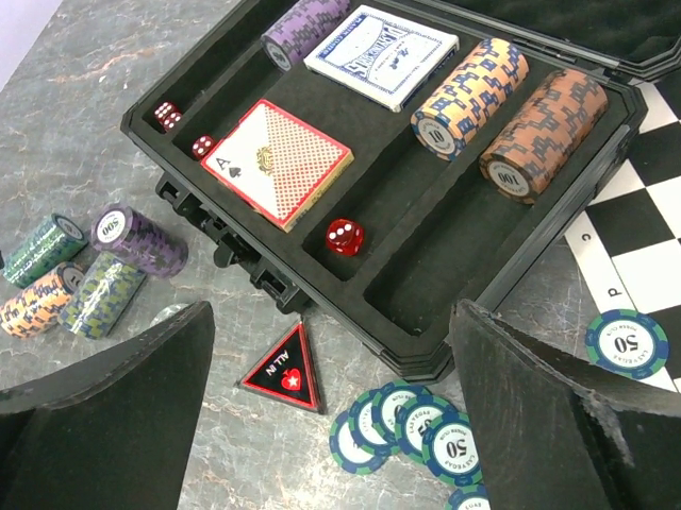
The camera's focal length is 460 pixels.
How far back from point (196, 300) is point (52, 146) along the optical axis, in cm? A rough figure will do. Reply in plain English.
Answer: Along the optical axis, point (52, 146) is offset behind point (196, 300) by 15 centimeters.
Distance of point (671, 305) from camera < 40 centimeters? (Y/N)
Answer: Y
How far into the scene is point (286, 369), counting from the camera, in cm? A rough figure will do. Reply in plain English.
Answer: The depth at point (286, 369) is 32 centimeters.
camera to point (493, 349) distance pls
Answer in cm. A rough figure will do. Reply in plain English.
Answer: The range from the camera to point (493, 349) is 11 centimeters.
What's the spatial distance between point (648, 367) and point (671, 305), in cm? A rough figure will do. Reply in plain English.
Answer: distance from point (648, 367) to point (671, 305) is roughly 4 centimeters
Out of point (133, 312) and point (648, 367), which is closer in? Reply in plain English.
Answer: Comparing how far point (133, 312) and point (648, 367) are from the camera, the nearer is point (648, 367).
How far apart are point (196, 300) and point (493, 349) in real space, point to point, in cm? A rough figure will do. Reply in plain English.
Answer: The direct distance between point (196, 300) and point (493, 349) works out to 31 centimeters.
